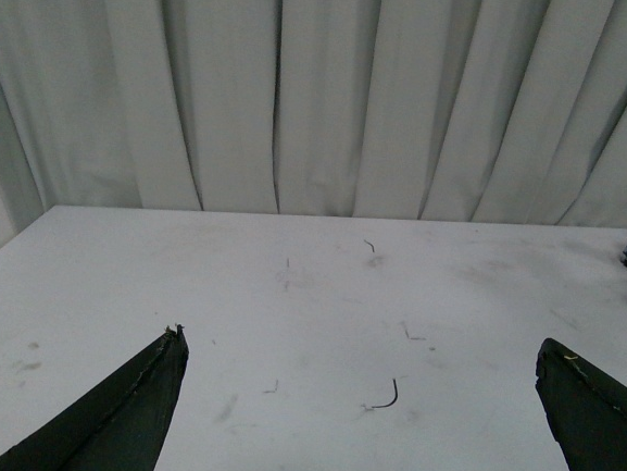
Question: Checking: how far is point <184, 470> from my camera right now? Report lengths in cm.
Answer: around 33.0 cm

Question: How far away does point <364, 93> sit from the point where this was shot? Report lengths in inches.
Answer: around 22.7 in

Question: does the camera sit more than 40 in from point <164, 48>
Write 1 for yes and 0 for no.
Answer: 0

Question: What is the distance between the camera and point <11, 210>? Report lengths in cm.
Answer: around 61.6 cm

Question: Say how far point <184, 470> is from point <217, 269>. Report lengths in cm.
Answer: around 27.5 cm

